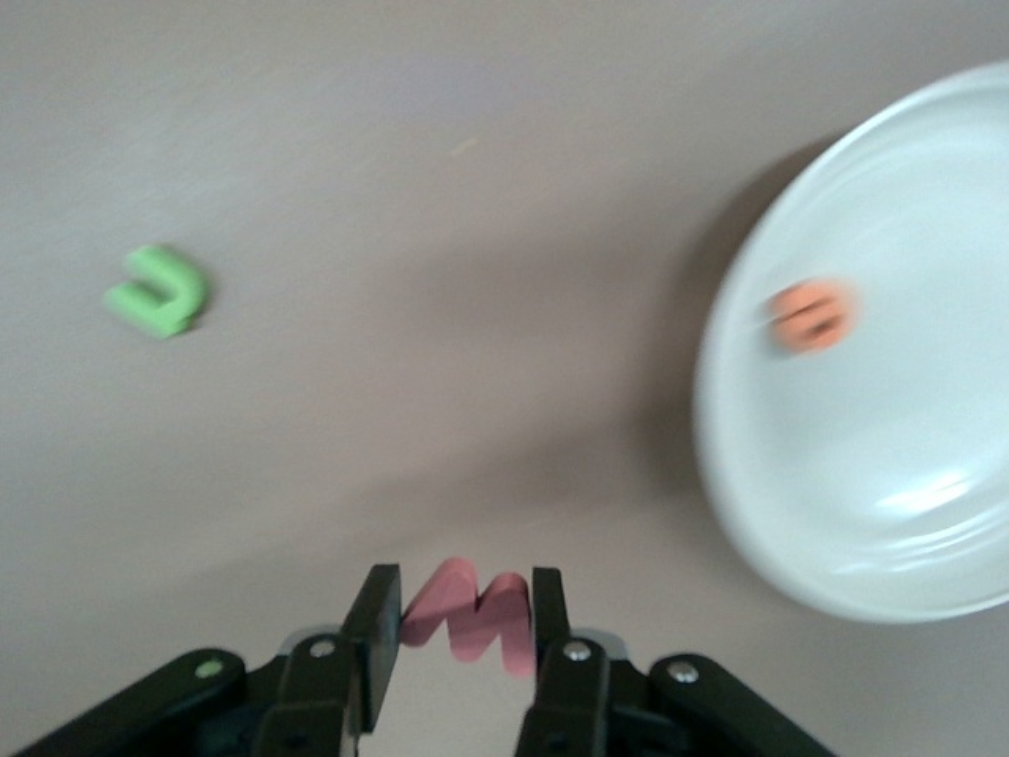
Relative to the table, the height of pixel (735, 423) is 1.6 cm.
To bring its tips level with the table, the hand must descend 7.4 cm.
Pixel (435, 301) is 0.0 cm above the table.
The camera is 21.8 cm above the table.
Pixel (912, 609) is 2.1 cm above the table.
